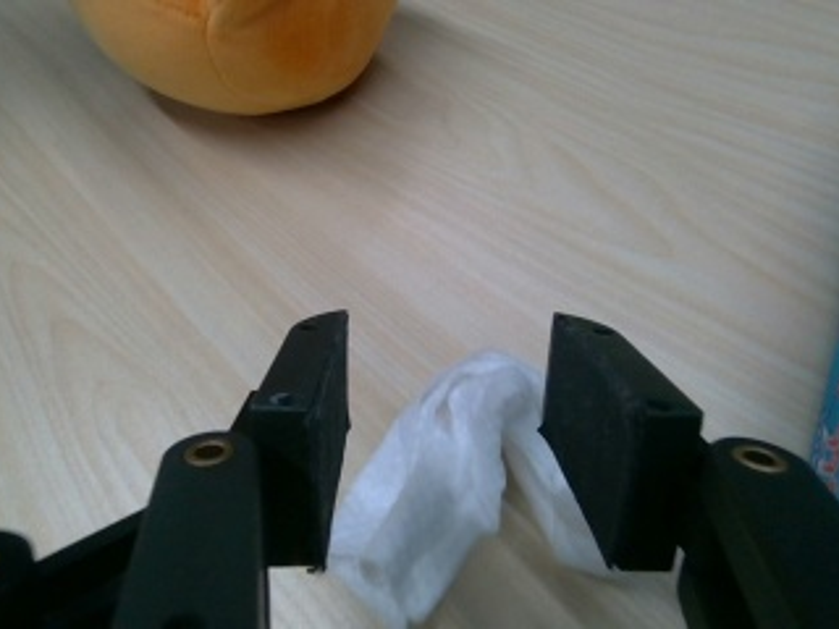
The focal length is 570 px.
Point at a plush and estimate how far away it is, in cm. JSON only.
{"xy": [237, 56], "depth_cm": 20.4}
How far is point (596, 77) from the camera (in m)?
0.250
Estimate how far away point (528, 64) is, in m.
0.262
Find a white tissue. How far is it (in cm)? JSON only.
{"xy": [423, 504], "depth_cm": 12.9}
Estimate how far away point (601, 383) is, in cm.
8.1
